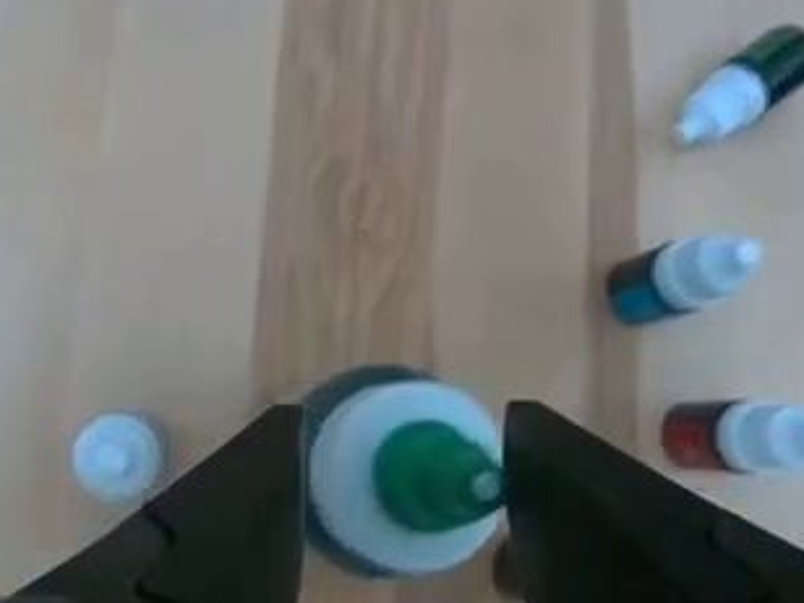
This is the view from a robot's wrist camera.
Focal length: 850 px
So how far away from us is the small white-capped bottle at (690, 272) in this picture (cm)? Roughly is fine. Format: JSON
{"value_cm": 20}
